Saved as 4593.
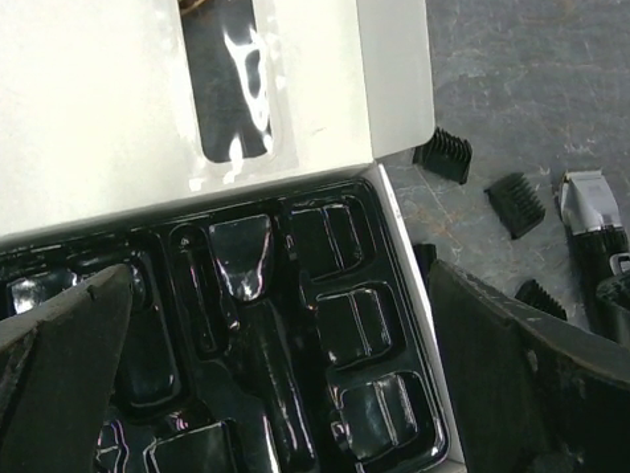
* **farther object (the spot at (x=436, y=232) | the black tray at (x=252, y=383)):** spot at (x=436, y=232)
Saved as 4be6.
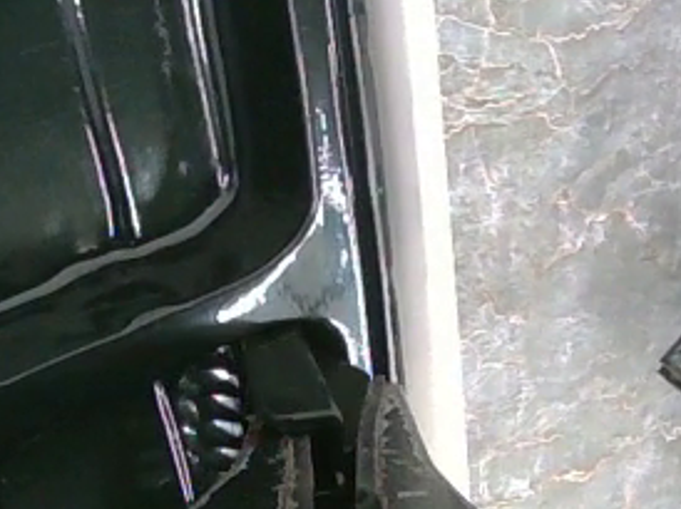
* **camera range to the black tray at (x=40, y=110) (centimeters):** 11.5
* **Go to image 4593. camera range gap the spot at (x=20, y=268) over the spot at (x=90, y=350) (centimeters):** 17.5
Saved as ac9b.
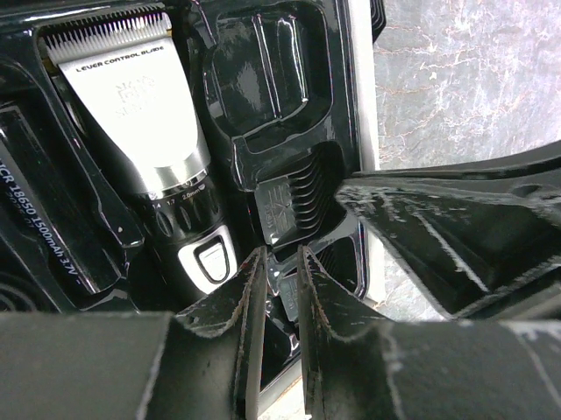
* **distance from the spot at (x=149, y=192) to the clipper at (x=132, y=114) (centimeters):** 2.8
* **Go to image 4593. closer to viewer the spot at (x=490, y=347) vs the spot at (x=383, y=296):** spot at (x=490, y=347)
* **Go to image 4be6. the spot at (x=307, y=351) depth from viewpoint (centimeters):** 13.5
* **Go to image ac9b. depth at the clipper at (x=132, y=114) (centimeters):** 11.7
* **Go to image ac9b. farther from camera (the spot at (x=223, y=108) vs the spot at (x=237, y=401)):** spot at (x=223, y=108)
